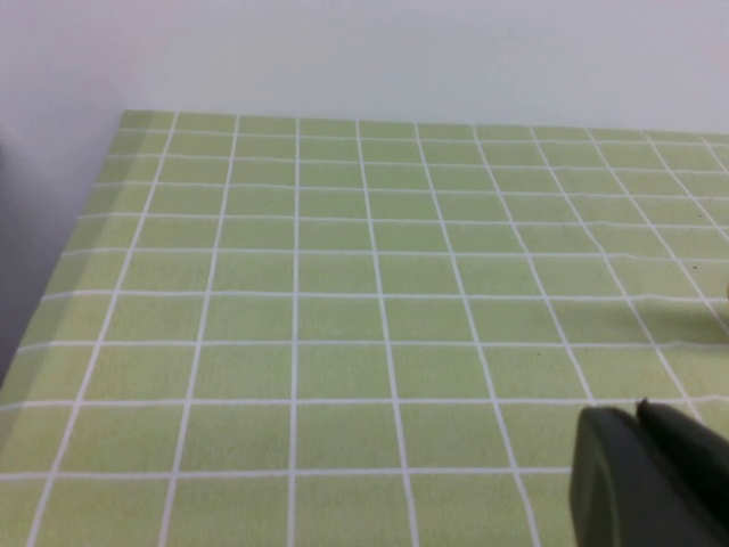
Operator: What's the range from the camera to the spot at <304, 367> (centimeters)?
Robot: Estimated at 34.2 cm.
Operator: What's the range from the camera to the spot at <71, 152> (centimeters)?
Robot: I'd estimate 55.0 cm.
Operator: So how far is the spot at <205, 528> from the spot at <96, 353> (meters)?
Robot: Estimated: 0.114 m.
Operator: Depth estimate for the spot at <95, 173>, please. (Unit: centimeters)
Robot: Somewhere near 56.4 cm.
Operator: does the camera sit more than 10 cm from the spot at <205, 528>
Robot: yes
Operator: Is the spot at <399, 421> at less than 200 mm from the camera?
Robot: no
